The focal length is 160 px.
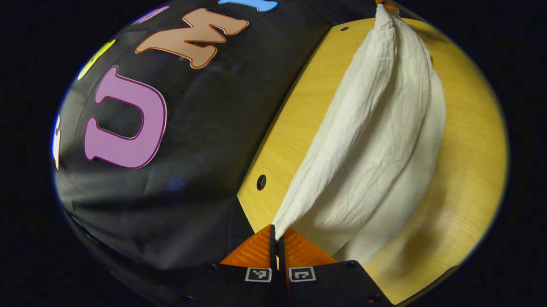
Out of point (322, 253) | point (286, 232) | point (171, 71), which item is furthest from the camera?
point (171, 71)

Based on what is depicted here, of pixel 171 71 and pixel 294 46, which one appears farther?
pixel 294 46

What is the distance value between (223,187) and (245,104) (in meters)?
0.347

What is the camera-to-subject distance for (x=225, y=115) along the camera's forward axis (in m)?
0.467

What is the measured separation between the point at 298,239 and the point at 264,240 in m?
0.026

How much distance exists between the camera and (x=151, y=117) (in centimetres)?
32.2

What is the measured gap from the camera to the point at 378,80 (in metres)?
0.091

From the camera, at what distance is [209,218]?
509mm

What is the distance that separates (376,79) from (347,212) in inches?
5.51

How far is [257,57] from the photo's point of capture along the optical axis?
0.451 m

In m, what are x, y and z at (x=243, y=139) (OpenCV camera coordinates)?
(-0.108, -0.055, 0.534)

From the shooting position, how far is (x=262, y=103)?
1.739 ft

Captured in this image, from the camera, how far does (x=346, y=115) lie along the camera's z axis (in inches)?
4.05

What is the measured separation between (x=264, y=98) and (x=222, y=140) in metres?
0.226

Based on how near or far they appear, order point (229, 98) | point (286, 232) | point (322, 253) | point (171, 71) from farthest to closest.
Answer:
point (229, 98) → point (171, 71) → point (286, 232) → point (322, 253)

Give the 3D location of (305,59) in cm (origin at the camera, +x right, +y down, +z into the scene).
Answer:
(13.9, -49.0, 56.3)

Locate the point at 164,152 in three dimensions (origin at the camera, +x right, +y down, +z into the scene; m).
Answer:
(-0.327, -0.009, 0.378)

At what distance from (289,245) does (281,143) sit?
1.354 ft

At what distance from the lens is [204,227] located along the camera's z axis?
19.38 inches

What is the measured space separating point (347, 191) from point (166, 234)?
0.615 meters

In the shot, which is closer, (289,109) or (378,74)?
(378,74)

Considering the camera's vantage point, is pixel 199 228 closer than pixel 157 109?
No

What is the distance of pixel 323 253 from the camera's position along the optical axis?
7.7 centimetres
